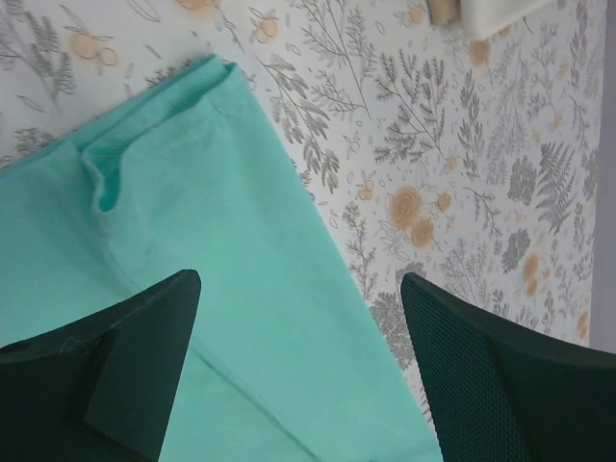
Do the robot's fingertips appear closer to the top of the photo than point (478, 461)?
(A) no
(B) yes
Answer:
B
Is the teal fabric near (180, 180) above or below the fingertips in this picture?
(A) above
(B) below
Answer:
A
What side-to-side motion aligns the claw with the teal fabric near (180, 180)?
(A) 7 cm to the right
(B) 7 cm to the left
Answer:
B
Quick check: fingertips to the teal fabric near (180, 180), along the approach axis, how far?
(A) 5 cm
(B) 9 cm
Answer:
B
